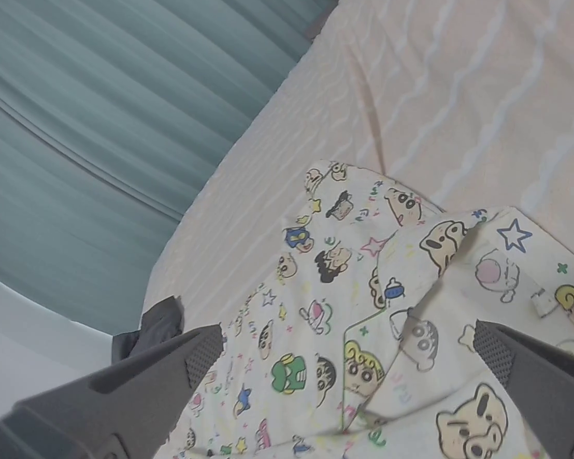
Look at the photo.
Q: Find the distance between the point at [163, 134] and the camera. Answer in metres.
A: The distance between the camera and the point at [163, 134] comes out to 1.488m.
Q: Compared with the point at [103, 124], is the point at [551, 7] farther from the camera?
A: No.
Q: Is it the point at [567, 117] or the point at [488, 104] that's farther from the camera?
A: For the point at [567, 117] versus the point at [488, 104], the deeper object is the point at [488, 104].
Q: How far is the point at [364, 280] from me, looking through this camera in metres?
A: The distance between the lens and the point at [364, 280] is 0.255m.
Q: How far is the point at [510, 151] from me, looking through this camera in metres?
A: The picture puts the point at [510, 151] at a depth of 0.177m.
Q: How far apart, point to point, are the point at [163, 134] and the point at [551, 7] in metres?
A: The point at [551, 7] lies at a distance from the point at [163, 134] of about 1.719m.
